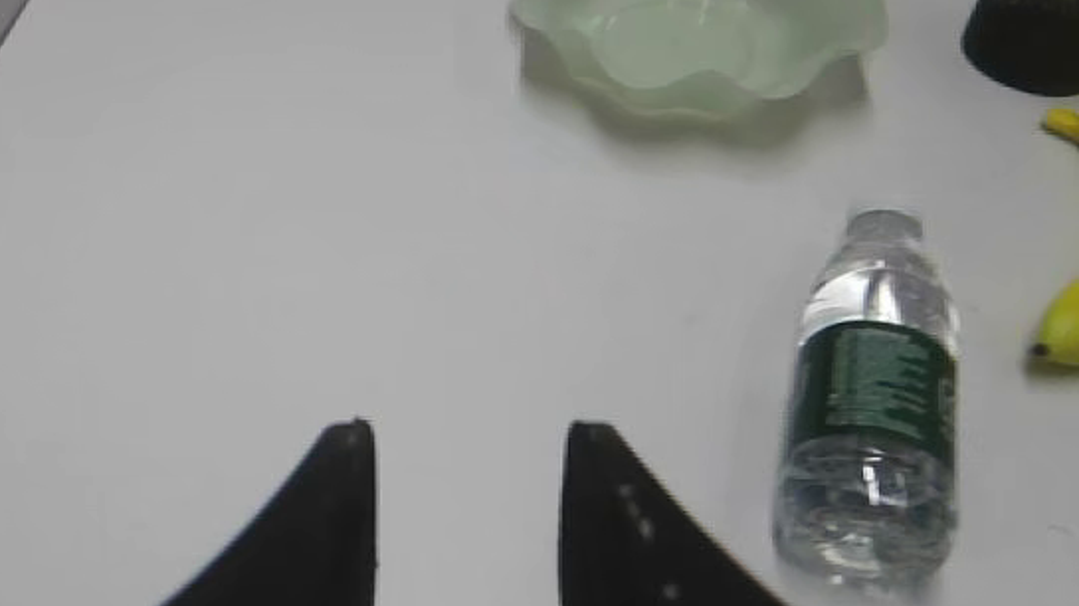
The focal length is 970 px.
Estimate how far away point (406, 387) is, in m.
0.425
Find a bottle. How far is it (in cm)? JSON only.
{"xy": [866, 490], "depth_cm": 33.9}
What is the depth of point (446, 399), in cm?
42.0
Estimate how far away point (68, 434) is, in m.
0.411
